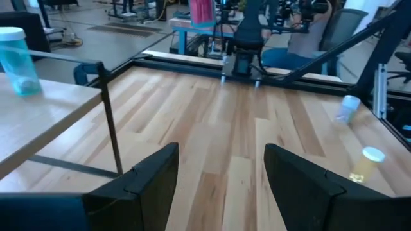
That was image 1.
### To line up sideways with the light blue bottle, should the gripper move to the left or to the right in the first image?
Left.

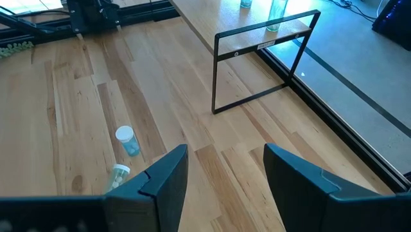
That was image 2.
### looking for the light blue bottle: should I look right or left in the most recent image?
Left.

